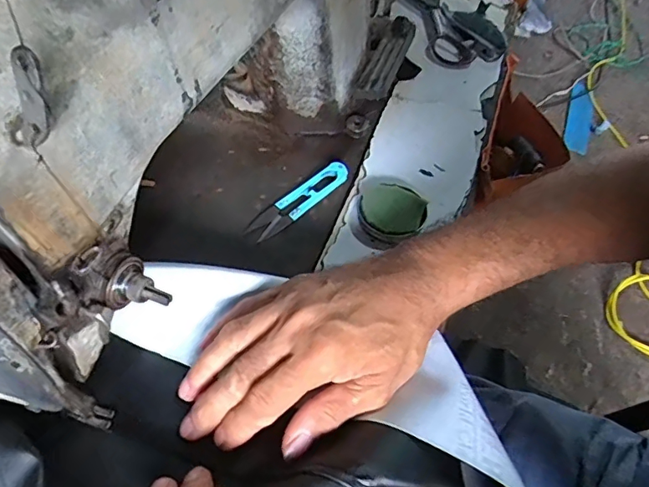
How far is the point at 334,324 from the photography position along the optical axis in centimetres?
27.6

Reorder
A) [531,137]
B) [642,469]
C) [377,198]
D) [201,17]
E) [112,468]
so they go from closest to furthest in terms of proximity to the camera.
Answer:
[201,17]
[112,468]
[377,198]
[642,469]
[531,137]

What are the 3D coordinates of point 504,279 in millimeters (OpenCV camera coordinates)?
(117, 24, 315)

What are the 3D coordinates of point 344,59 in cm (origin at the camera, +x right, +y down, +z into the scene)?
(1.8, -15.4, 41.8)

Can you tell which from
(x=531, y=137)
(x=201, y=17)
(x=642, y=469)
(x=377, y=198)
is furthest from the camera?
(x=531, y=137)

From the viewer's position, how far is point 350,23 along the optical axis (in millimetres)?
409

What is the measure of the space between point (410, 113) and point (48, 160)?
36.5 cm

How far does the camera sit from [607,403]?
1.068 m

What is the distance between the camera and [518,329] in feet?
3.781

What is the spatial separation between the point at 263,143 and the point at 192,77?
0.746 ft

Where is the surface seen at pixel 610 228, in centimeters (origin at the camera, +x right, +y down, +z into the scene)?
(19.6, -1.1, 32.9)

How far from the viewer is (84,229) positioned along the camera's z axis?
19.1cm

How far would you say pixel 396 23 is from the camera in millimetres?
467

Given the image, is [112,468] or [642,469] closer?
[112,468]

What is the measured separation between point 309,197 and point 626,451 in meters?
0.408

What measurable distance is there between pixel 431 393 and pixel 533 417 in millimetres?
259

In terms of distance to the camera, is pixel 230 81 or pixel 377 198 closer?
pixel 377 198

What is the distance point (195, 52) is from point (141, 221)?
215 millimetres

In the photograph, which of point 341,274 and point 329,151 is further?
point 329,151

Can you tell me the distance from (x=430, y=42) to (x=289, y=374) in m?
0.416

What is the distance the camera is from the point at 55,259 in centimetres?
18.0

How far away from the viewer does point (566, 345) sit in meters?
1.149

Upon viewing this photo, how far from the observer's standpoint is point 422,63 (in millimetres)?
516
